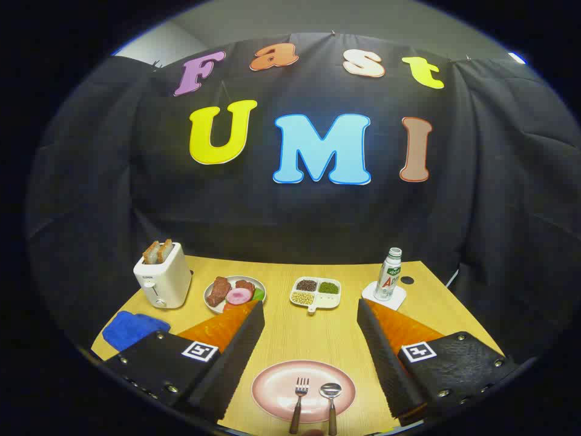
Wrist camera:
distance camera pixel <243, 191>
In this image, the depth of pixel <243, 191> is roughly 70.8 cm.
Find the real distance, not the image one, between pixel <471, 231> and pixel <223, 235>.
Pixel <471, 231> and pixel <223, 235> sit about 111.0 cm from each other.
Tell me the distance between the camera and pixel <177, 296>.
Relative to the camera, pixel <177, 296> sits at a depth of 45.8 cm.
Could you estimate how far pixel <471, 231> is from the camera?
In this image, the depth of pixel <471, 231> is roughly 60.1 cm.
